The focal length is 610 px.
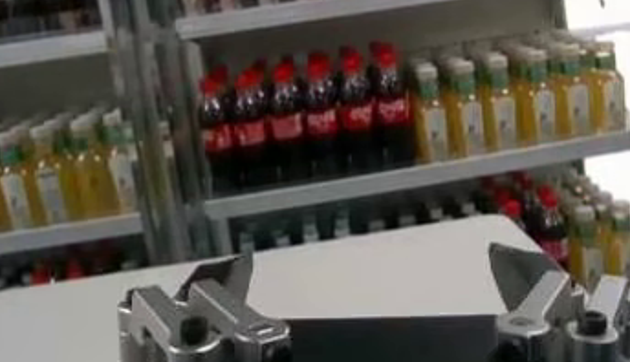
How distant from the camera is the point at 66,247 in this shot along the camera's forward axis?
1.405 meters

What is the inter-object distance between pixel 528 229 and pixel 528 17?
1.944ft

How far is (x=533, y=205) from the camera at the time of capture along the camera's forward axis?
1.244m

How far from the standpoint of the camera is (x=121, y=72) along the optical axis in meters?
1.080

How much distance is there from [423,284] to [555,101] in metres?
0.790

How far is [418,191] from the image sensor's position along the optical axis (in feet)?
4.733

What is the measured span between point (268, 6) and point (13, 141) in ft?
1.875

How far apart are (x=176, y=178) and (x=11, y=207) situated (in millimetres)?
366

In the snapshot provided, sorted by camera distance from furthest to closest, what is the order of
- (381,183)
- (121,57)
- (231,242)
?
1. (231,242)
2. (381,183)
3. (121,57)

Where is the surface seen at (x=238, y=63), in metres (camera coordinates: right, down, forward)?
(-0.186, -0.294, 1.505)

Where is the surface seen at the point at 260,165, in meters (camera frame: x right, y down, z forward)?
(-0.107, -0.033, 1.239)

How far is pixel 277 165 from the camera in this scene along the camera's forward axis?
1.244m

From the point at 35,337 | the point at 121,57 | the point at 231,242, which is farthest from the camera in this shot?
the point at 231,242

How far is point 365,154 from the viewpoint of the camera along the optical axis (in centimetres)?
123.0

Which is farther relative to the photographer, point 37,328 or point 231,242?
point 231,242

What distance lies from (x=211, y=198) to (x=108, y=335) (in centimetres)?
67.1

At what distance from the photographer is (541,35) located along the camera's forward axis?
136.9 centimetres

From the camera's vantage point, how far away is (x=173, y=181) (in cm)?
113.2

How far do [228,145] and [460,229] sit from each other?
656mm

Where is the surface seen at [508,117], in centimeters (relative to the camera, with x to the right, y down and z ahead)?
(39.2, -12.8, 120.2)

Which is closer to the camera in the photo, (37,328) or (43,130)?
(37,328)

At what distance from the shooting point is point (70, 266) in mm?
1345

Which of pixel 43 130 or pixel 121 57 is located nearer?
pixel 121 57
